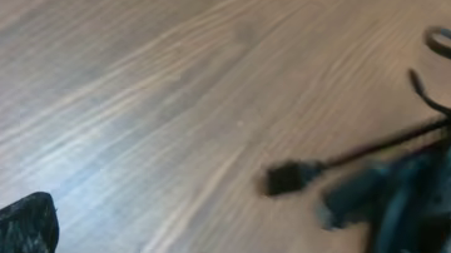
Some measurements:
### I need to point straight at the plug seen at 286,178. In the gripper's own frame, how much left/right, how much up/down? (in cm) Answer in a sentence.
The in-plane displacement from the gripper axis to the plug seen at 286,178 amounts to 3cm right and 25cm down.

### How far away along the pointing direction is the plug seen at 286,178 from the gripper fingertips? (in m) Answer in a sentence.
Along the tool axis, the plug seen at 286,178 sits beyond the tool tip by 0.30m.

